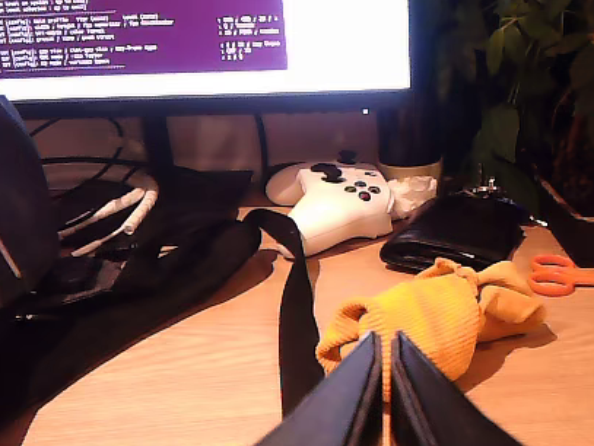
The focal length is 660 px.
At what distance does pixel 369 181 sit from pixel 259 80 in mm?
128

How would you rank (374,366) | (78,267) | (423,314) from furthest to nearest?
(78,267), (423,314), (374,366)

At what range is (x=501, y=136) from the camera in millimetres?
545

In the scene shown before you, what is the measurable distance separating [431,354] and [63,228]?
37.6 centimetres

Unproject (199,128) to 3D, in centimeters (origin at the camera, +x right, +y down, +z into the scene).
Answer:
(-10.0, -9.8, 70.1)

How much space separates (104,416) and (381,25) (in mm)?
353

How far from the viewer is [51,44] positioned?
1.912 ft

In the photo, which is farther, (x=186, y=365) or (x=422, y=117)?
(x=422, y=117)

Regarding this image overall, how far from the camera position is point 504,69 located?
0.54 m

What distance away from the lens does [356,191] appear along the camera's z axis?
0.56m

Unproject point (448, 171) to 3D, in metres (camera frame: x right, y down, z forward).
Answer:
(0.142, -0.049, 0.608)

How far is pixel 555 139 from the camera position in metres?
0.54

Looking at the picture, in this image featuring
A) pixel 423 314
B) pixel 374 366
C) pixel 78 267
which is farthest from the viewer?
pixel 78 267

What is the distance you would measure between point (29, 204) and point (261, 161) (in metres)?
0.31

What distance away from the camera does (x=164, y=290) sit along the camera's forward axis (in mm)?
497

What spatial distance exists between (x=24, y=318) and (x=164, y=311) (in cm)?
8.6

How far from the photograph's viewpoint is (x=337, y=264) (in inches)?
20.78

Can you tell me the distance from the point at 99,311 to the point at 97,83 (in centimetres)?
21.5

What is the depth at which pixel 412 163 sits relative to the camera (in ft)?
1.97

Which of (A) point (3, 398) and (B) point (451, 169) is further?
(B) point (451, 169)

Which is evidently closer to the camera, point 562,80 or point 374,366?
point 374,366

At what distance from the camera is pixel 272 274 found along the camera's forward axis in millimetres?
521

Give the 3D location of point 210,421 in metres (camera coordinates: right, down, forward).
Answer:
(-0.045, 0.106, 0.363)
